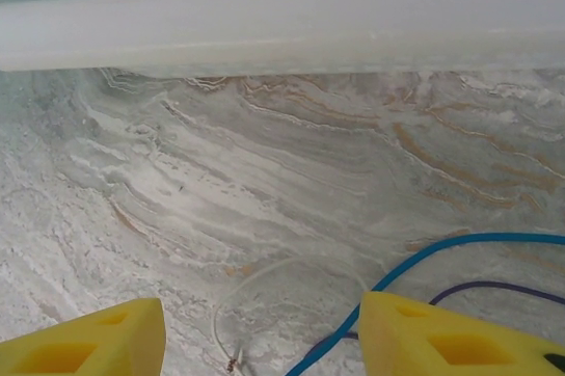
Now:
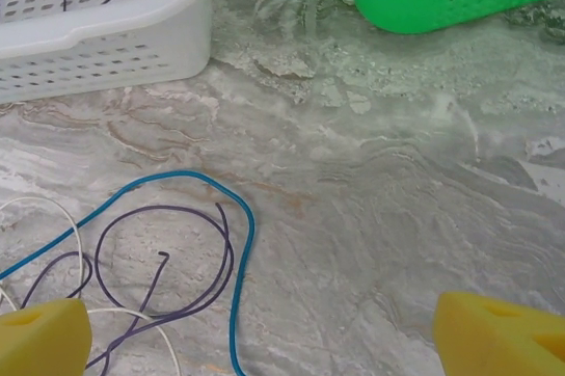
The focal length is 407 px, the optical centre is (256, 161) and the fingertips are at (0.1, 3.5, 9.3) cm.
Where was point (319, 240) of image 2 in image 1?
out of view
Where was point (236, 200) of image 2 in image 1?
out of view
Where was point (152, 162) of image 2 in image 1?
[483, 204]
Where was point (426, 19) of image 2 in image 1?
out of view
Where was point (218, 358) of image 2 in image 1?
out of view
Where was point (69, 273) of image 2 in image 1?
[345, 366]
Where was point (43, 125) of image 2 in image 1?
[280, 114]
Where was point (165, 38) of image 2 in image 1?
out of view
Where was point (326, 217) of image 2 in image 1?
out of view
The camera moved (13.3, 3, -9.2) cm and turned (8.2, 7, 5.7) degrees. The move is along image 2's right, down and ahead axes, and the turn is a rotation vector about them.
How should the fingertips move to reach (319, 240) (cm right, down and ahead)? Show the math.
Match in image 1: out of view, so can't triangulate
Estimated depth ≈ 21.6 cm
Right of the camera = (x - centre x) · depth / focal length = (319 - 256) · 21.6 / 407 = 3.3 cm
Down from the camera = (y - centre y) · depth / focal length = (240 - 161) · 21.6 / 407 = 4.2 cm
Offset = (right, down, depth) - fingertips = (3.3, 4.2, 21.6) - (0.1, 3.5, 9.3) = (3.2, 0.7, 12.3) cm
Between the fingers? no
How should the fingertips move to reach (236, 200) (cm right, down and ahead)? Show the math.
Match in image 1: out of view, so can't triangulate
Estimated depth ≈ 22.4 cm
Right of the camera = (x - centre x) · depth / focal length = (236 - 256) · 22.4 / 407 = -1.1 cm
Down from the camera = (y - centre y) · depth / focal length = (200 - 161) · 22.4 / 407 = 2.1 cm
Offset = (right, down, depth) - fingertips = (-1.1, 2.1, 22.4) - (0.1, 3.5, 9.3) = (-1.2, -1.4, 13.1) cm
Between the fingers? no
